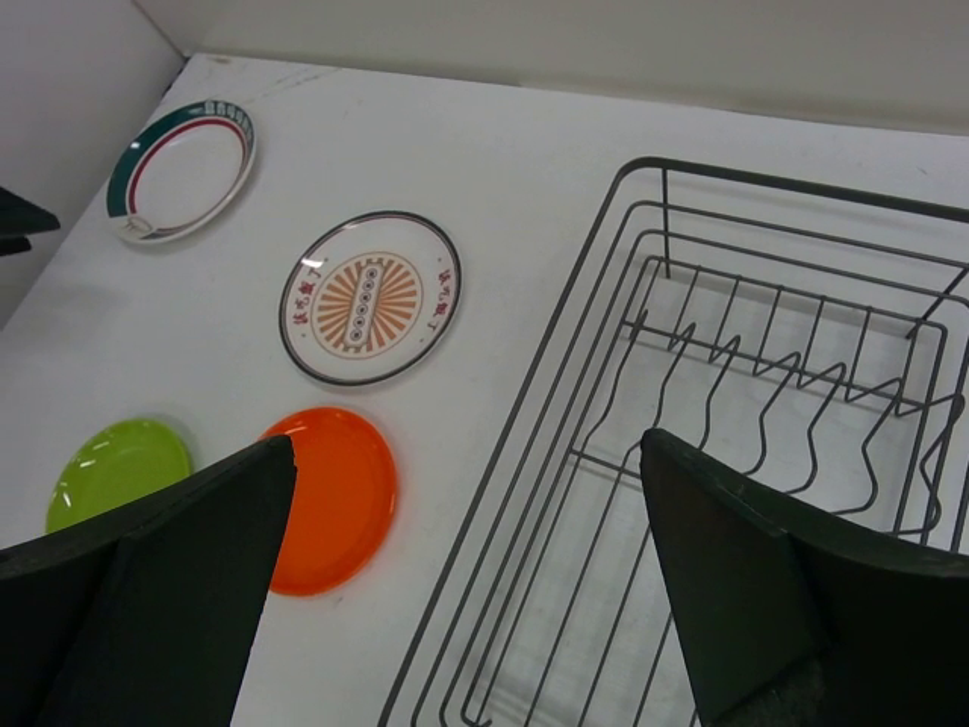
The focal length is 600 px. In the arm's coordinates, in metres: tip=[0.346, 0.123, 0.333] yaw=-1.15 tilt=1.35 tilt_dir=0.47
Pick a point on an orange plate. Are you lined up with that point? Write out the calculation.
Orange plate: at (341, 514)
Going straight down, the gripper lands at: (591, 588)
Offset right in the image ~ -0.193 m
Offset up in the image ~ 0.062 m
Image right, in the arm's axes = (cos(yaw), sin(yaw)) = (cos(-1.15), sin(-1.15)) = (0.408, -0.913)
Image up, in the arm's axes = (-sin(yaw), cos(yaw)) = (0.913, 0.408)
Move = offset right * image right + offset up * image up = -0.193 * (0.408, -0.913) + 0.062 * (0.913, 0.408) = (-0.022, 0.202) m
New position = tip + move = (0.346, 0.123) + (-0.022, 0.202) = (0.324, 0.325) m
Distance to move = sqrt((-0.022)**2 + 0.202**2) = 0.203 m
Lined up (within 0.02 m)? 0.203 >= 0.02, so no
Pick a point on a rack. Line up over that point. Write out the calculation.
Rack: at (772, 318)
Going straight down, the gripper lands at: (591, 588)
Offset right in the image ~ 0.154 m
Offset up in the image ~ 0.184 m
Image right, in the arm's axes = (cos(yaw), sin(yaw)) = (cos(-1.15), sin(-1.15)) = (0.408, -0.913)
Image up, in the arm's axes = (-sin(yaw), cos(yaw)) = (0.913, 0.408)
Move = offset right * image right + offset up * image up = 0.154 * (0.408, -0.913) + 0.184 * (0.913, 0.408) = (0.231, -0.066) m
New position = tip + move = (0.346, 0.123) + (0.231, -0.066) = (0.577, 0.057) m
Distance to move = sqrt(0.231**2 + (-0.066)**2) = 0.240 m
Lined up already (within 0.02 m)? 0.240 >= 0.02, so no
